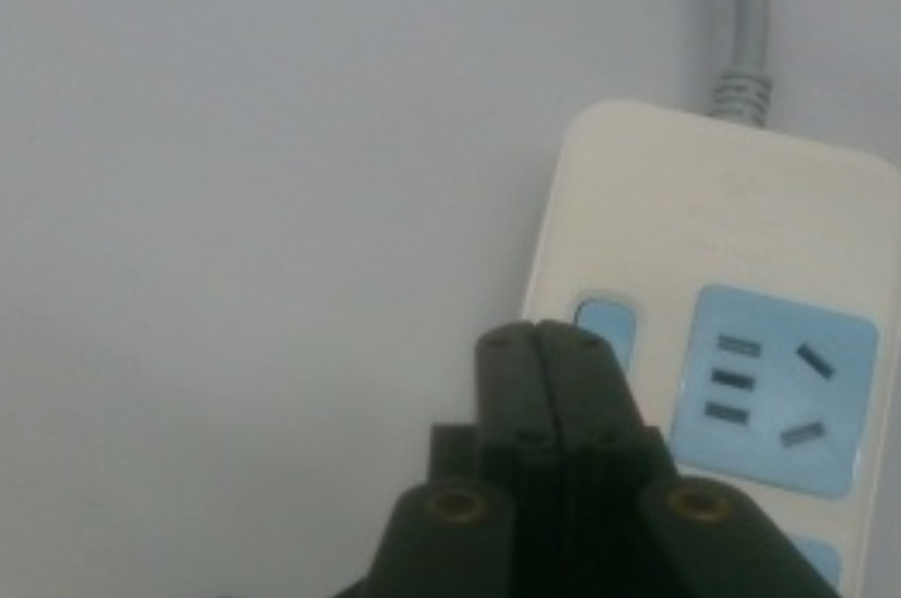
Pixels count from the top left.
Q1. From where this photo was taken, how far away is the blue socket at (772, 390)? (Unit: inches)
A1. 5.4 in

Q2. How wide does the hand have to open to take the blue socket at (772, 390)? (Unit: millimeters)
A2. 34 mm

